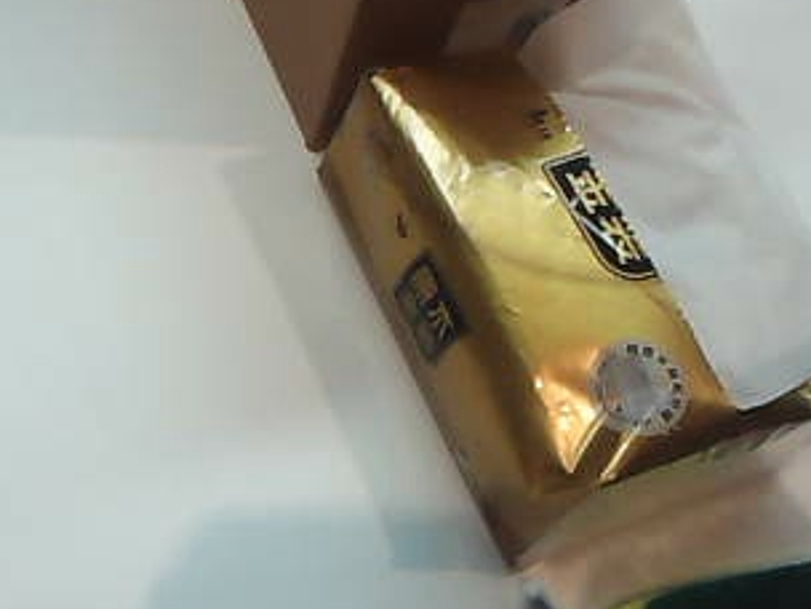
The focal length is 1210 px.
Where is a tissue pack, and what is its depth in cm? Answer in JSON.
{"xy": [569, 380], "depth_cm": 30.6}
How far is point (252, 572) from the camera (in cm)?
32.1
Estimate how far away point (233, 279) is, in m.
0.37
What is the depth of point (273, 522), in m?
0.33
